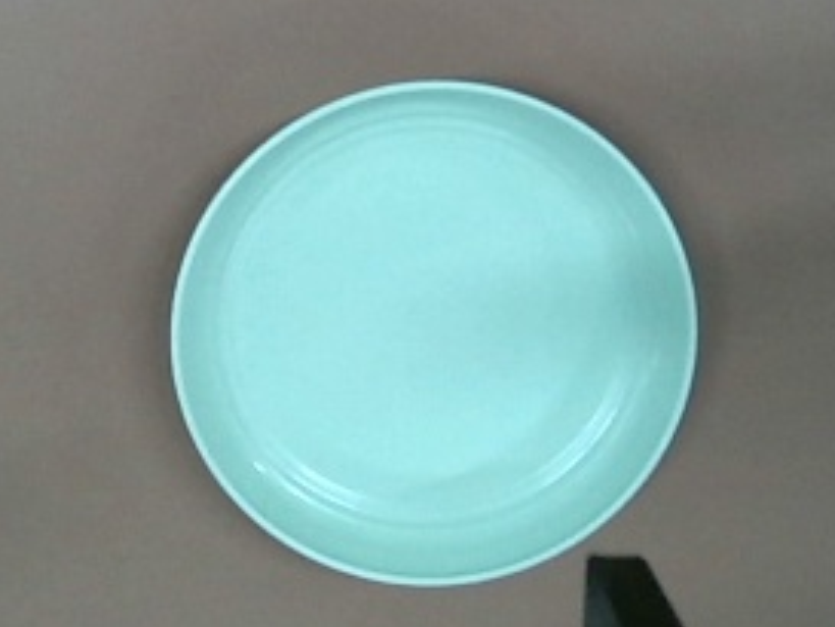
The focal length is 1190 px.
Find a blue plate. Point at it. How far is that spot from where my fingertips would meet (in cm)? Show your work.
Where the fingertips would meet: pixel (247, 579), depth ≈ 16.4 cm
Blue plate: pixel (435, 325), depth ≈ 46.4 cm
Ahead = object depth − fingertip depth = 46.4 − 16.4 = 30.0 cm
Right of the fingertips ≈ 5.4 cm
Down from the fingertips ≈ 1.0 cm
Distance = √(ahead² + right² + down²) = √(30.0² + 5.4² + 1.0²) = 30.5 cm
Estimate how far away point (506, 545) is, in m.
0.465
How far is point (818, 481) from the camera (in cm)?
47.8
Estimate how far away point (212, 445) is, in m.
0.457
